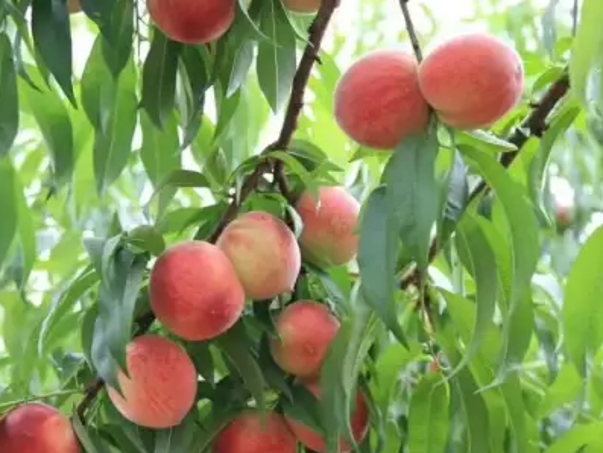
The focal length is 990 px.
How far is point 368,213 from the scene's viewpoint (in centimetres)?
47

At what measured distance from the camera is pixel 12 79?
53cm

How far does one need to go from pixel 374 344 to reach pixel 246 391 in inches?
4.3

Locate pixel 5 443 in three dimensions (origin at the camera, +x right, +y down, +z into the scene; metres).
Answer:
(-0.16, 0.12, 0.53)

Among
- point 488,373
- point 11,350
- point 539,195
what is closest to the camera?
point 539,195

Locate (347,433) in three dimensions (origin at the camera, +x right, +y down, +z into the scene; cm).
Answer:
(2, 11, 52)

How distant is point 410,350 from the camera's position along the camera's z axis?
577 millimetres

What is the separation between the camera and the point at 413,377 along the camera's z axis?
2.63 ft

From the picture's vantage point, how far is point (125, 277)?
516mm

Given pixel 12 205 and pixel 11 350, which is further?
pixel 11 350

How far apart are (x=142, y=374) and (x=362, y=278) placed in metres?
0.14

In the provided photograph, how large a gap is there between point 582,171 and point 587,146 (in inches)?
1.2

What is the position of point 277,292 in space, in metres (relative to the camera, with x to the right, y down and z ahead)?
(-0.01, 0.04, 0.58)

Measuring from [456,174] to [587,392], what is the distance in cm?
30

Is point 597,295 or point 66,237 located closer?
point 597,295

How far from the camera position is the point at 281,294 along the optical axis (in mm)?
603

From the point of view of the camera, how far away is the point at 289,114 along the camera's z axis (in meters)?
0.57

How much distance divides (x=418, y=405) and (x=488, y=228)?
14 cm

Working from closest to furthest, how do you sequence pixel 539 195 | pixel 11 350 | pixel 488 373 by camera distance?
pixel 539 195
pixel 488 373
pixel 11 350

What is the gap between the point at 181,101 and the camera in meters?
0.63

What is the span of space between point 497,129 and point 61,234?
1.52 feet

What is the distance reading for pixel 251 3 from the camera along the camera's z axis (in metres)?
0.59

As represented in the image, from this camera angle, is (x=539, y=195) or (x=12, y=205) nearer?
(x=539, y=195)
